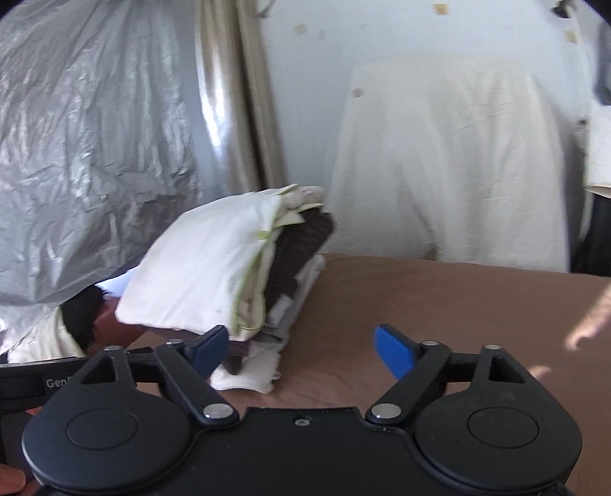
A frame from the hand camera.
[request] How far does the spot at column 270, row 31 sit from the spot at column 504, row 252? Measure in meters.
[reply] approx. 1.388 m
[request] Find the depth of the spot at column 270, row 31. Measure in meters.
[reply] approx. 1.046 m
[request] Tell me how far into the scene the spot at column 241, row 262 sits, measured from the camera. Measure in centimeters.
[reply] approx. 32.9 cm
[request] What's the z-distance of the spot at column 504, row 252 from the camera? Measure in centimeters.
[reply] approx. 69.5 cm
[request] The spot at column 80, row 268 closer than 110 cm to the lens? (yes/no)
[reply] yes
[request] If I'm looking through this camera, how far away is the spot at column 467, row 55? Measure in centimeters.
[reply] approx. 58.1 cm
